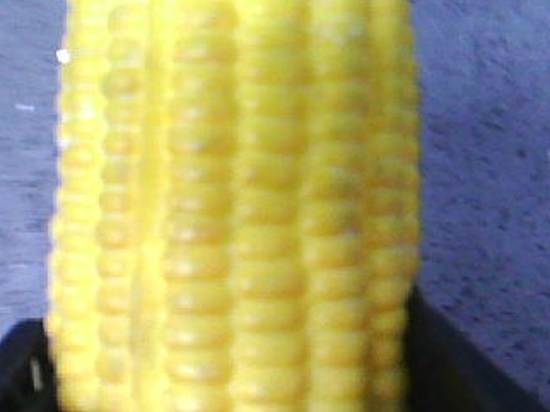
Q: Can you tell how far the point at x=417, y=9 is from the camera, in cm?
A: 27
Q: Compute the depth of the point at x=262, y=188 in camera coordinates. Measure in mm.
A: 90
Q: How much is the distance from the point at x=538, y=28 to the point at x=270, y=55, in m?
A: 0.20
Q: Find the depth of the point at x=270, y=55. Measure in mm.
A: 91
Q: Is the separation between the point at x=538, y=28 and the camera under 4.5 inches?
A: nope
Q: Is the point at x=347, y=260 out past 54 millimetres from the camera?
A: yep
